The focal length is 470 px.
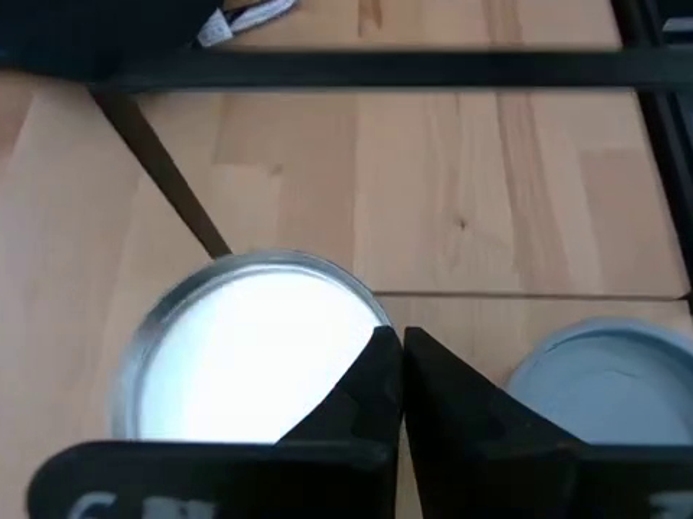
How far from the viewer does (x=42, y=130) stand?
326 millimetres

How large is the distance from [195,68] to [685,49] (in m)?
0.10

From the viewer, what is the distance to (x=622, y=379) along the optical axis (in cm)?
11.8

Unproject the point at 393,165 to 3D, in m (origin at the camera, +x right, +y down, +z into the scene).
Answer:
(0.030, -0.060, 0.298)

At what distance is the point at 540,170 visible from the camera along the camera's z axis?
291 millimetres

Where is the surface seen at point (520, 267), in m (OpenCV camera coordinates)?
(0.099, 0.005, 0.265)

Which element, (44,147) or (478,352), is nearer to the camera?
(478,352)

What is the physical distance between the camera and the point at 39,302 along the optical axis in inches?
10.79

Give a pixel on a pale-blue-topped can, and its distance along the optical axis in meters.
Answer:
[638, 389], 0.117 meters

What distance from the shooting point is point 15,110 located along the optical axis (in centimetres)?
33.6

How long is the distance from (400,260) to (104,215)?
0.19 meters

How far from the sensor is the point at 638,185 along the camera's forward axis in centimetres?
28.3

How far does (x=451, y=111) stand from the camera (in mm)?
313

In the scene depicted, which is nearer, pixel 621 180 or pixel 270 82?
pixel 270 82

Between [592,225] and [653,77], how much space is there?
20.3 centimetres

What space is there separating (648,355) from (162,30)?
33.0 cm

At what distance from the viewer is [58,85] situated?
0.34m

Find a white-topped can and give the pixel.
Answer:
(241, 352)

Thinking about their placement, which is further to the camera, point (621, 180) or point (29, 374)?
point (621, 180)
